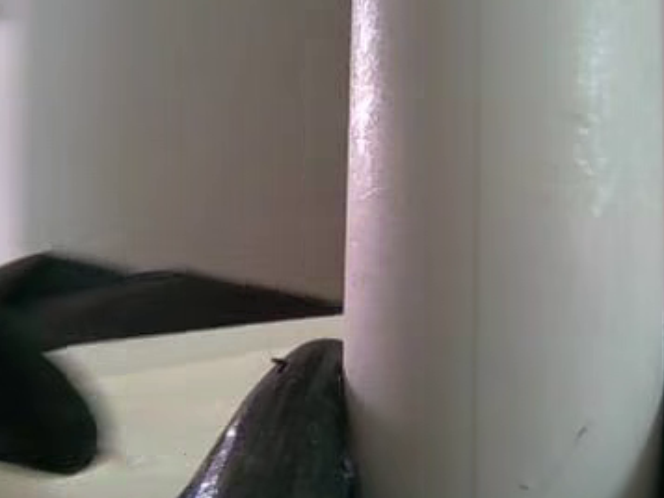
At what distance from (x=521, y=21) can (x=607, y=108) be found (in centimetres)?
1.1

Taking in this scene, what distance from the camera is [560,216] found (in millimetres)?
67

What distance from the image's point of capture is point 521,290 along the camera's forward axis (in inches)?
2.61

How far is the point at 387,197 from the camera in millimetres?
74

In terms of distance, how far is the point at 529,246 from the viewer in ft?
0.218

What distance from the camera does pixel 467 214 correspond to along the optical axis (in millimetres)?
68

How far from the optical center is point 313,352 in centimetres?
8.2

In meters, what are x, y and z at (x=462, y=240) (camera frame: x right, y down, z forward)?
(0.012, -0.001, 0.068)

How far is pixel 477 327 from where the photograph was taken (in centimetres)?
6.7

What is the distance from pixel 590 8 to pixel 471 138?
0.017 metres

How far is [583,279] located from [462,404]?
16 millimetres

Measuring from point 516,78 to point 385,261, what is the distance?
2.1 cm

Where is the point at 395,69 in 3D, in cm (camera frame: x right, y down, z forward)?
(0.6, -1.7, 7.4)

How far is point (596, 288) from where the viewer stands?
0.219 ft

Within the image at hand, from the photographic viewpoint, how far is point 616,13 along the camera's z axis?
0.070 meters

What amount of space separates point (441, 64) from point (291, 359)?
0.034 meters

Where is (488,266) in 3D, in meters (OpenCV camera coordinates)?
(0.014, 0.002, 0.067)
